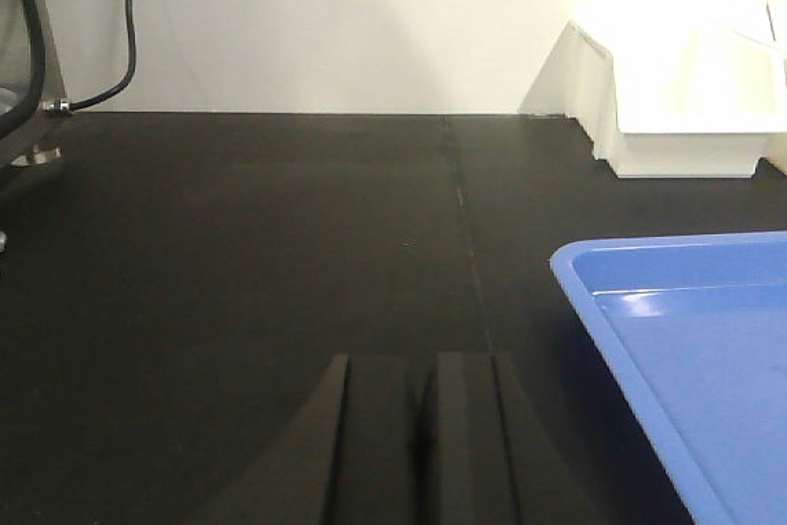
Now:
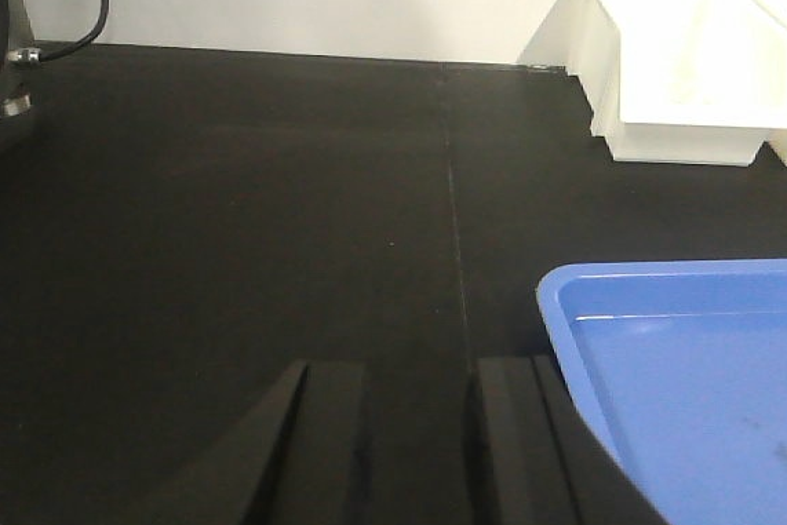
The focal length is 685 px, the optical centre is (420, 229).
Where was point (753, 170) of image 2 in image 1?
[755, 181]
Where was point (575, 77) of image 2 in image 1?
[574, 119]
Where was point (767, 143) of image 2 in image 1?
[764, 159]
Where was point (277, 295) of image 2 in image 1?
[294, 287]
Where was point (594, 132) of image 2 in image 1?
[596, 156]
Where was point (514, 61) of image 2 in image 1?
[515, 110]
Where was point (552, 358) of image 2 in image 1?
[575, 326]
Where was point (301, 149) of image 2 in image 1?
[314, 180]
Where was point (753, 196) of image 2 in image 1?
[758, 199]
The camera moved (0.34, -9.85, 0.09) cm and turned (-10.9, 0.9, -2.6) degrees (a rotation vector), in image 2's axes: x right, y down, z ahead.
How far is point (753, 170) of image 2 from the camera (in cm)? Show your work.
In image 1: (755, 181)
Lens distortion: small
With the camera's turn undone = (755, 181) rotated by (10.9, -0.9, 2.6) degrees = (756, 63)
Disparity in y = 63 - 170 = -107 px
Pixels from centre = 63 - 229 = -166 px
Depth = (focal length * move down - pixels from centre * move ahead) / disparity = (685 * (-9.85) - (-166) * 0.09) / (-107) = (-6747.25 - (-14.94)) / (-107) = -6732.31 / (-107) = 62.9 cm
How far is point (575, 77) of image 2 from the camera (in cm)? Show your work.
In image 1: (574, 119)
Lens distortion: small
With the camera's turn undone = (574, 119) rotated by (10.9, -0.9, 2.6) degrees = (578, -13)
Disparity in y = -13 - 77 = -90 px
Pixels from centre = -13 - 229 = -242 px
Depth = (focal length * move down - pixels from centre * move ahead) / disparity = (685 * (-9.85) - (-242) * 0.09) / (-90) = (-6747.25 - (-21.78)) / (-90) = -6725.47 / (-90) = 74.7 cm
